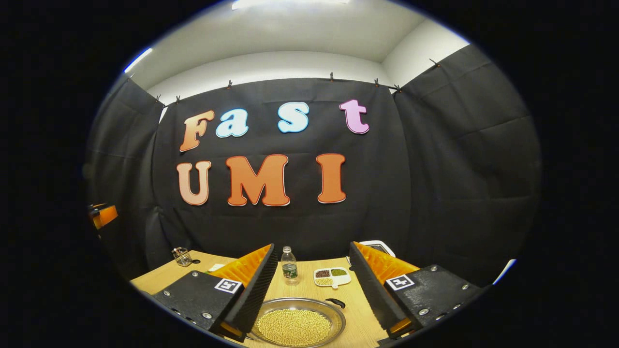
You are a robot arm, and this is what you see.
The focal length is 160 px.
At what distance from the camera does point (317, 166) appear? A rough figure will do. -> 91 cm
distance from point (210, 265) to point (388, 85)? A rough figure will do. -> 212 cm
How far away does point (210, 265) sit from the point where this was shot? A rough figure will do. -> 60 cm
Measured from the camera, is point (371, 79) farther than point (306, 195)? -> Yes
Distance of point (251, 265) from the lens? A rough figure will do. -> 9 cm
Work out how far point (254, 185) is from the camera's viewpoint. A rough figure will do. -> 85 cm
